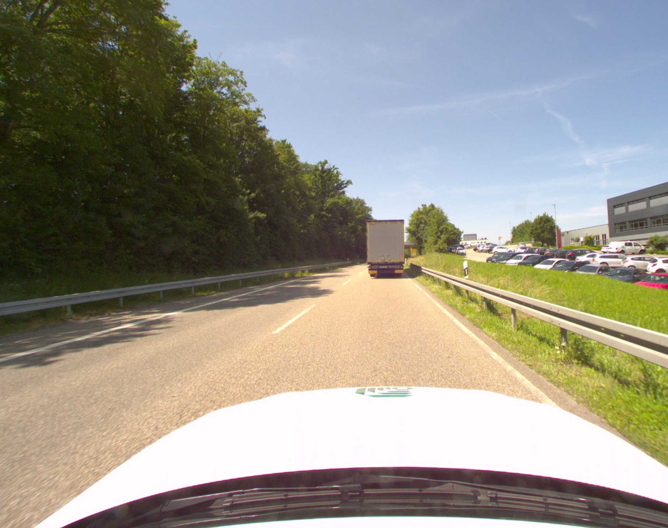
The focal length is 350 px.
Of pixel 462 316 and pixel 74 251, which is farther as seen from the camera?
pixel 74 251

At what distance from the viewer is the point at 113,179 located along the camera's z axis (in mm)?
19104

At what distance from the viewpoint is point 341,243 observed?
78170 mm

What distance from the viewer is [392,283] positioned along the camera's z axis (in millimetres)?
19240

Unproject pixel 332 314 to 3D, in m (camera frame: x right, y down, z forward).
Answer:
(0.04, 1.31, 9.42)

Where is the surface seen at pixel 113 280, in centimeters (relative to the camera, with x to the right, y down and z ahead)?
(-994, 73, 1764)

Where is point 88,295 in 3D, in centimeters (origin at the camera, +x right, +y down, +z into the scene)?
(-782, 100, 1256)

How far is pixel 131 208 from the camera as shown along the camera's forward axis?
20.7 meters

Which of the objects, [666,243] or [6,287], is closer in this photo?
[6,287]

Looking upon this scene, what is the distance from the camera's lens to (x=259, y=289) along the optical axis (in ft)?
59.6

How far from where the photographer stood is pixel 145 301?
50.9ft

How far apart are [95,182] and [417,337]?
19.5 metres

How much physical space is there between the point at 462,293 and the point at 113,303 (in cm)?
1283

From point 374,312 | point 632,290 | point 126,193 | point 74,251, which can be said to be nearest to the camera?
point 374,312

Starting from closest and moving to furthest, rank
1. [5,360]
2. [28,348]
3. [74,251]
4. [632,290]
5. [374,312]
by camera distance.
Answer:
1. [5,360]
2. [28,348]
3. [374,312]
4. [632,290]
5. [74,251]

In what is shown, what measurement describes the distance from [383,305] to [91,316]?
9.44 metres

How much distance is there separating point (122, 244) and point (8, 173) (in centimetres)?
620

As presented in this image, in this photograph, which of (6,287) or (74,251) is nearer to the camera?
(6,287)

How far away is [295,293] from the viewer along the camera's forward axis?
15413mm

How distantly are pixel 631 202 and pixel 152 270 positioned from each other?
74.1m

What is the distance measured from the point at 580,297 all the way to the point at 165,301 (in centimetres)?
1616

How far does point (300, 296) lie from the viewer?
554 inches

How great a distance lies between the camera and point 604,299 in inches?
404
